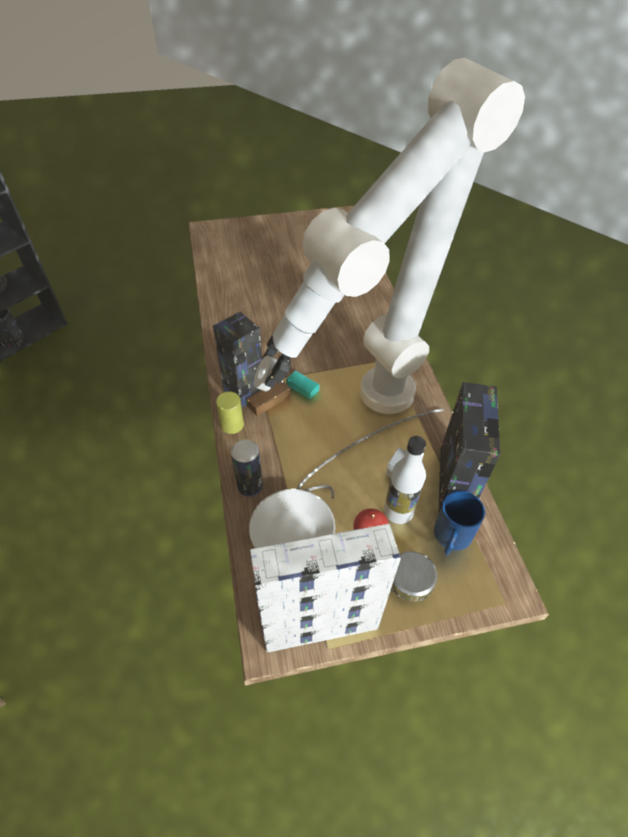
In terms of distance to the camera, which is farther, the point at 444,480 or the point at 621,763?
the point at 621,763

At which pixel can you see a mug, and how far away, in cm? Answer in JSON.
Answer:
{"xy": [461, 513], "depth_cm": 108.2}

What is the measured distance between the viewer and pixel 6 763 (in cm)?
156.5

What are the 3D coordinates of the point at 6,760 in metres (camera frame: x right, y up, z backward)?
(-0.881, -0.979, -1.568)

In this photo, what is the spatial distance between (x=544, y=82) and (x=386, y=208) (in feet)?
9.595

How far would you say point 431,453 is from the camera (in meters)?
1.196

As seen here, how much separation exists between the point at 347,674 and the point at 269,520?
0.904 m

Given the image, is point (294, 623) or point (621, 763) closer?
point (294, 623)

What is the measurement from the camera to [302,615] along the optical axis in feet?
2.706

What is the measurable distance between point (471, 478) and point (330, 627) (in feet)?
1.190

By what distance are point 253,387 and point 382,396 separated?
0.964ft

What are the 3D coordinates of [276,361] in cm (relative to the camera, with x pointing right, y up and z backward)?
(-6.5, 9.9, -95.2)

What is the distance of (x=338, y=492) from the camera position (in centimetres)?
113.1

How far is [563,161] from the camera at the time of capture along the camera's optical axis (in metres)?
3.198

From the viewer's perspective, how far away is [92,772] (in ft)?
5.095

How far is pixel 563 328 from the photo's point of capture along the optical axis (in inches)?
108.41

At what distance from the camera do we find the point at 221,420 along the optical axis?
120.0 centimetres

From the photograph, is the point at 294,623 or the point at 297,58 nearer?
the point at 294,623
